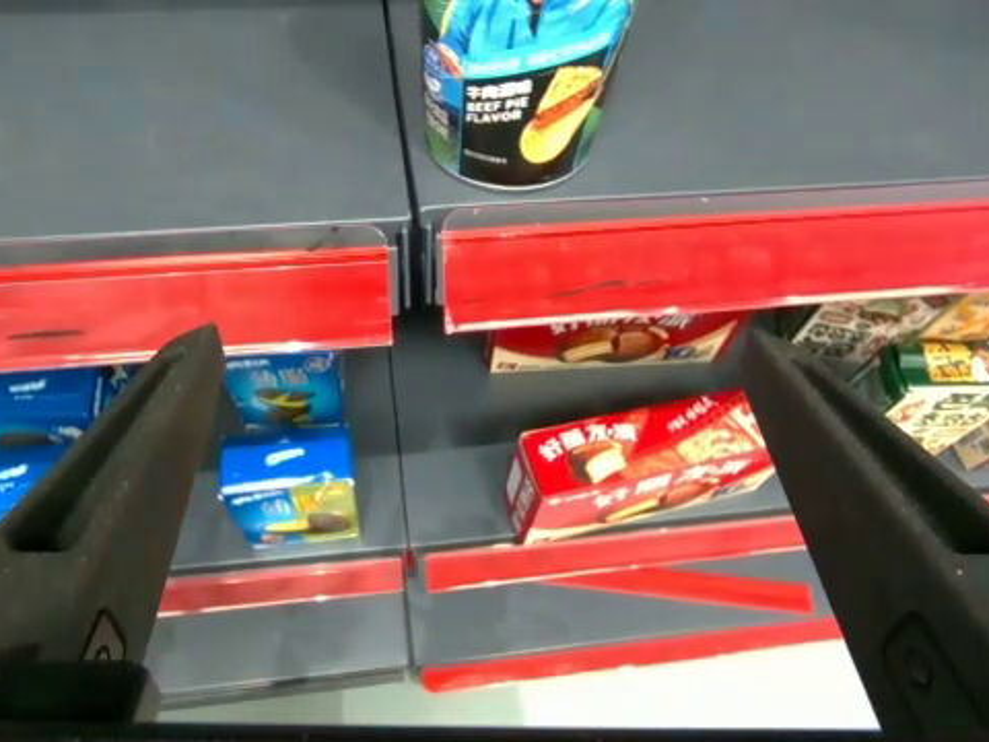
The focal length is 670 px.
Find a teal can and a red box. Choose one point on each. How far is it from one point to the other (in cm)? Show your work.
Teal can: at (526, 83), depth ~ 21.4 cm
Red box: at (637, 464), depth ~ 52.4 cm
Offset in the image plane ~ 20.9 cm
Depth offset = 52.4 - 21.4 = 31.0 cm
Total distance = sqrt(offset in the image plane**2 + depth offset**2) = sqrt(20.9**2 + 31.0**2) = 37.4 cm
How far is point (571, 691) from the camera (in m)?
1.022
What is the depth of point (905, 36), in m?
0.305
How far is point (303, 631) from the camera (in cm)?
92.8
